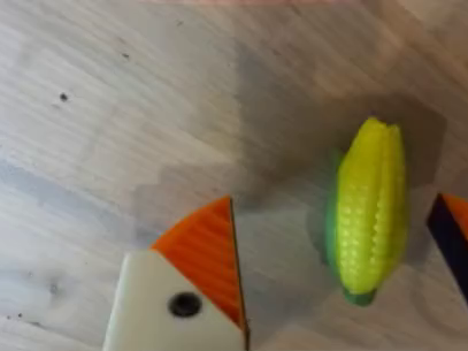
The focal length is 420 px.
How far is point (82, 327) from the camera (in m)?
0.23
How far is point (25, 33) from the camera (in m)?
0.17
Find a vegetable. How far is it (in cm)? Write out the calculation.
Position in the image: (369, 210)
Edge pixels: (325, 208), (408, 215)
Apparent size = √((408 - 325)² + (215 - 208)²) = 83 px
True size ≈ 3.7 cm
Distance from the camera = focal length · true size / apparent size = 420 · 3.7 / 83 = 18.7 cm
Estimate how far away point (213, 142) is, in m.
0.19
